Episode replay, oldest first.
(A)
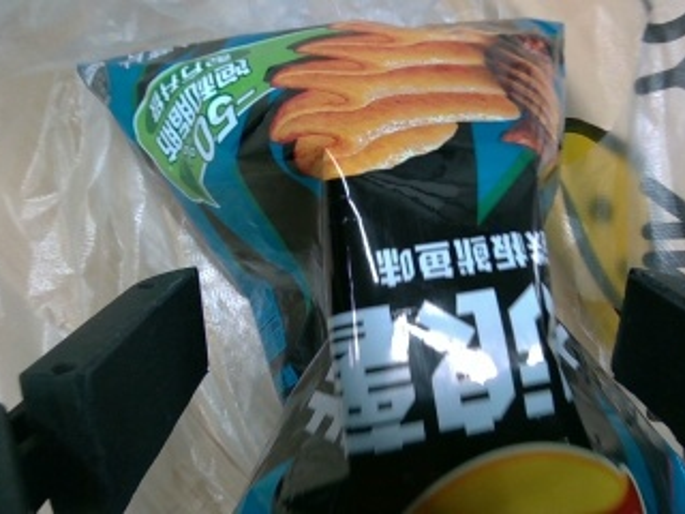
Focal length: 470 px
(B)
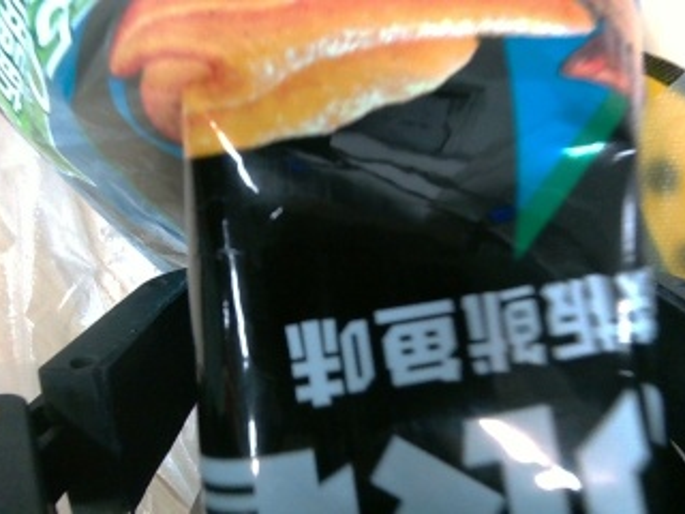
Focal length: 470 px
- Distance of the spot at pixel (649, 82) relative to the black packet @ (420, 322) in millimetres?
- 140 millimetres
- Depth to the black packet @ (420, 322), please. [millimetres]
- 33 millimetres
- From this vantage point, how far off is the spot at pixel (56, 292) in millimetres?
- 129 millimetres
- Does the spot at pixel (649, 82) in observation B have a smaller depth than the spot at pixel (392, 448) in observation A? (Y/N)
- N
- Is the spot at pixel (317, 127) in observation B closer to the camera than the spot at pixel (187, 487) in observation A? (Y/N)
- Y
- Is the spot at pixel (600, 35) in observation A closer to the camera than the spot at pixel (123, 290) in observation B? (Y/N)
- N
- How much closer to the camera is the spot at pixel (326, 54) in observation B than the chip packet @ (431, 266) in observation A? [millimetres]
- 37 millimetres
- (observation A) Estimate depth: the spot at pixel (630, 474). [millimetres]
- 84 millimetres
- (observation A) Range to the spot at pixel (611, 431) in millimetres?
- 87 millimetres
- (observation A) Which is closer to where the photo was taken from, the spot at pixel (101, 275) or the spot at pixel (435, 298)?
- the spot at pixel (435, 298)
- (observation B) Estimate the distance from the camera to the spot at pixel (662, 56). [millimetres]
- 126 millimetres
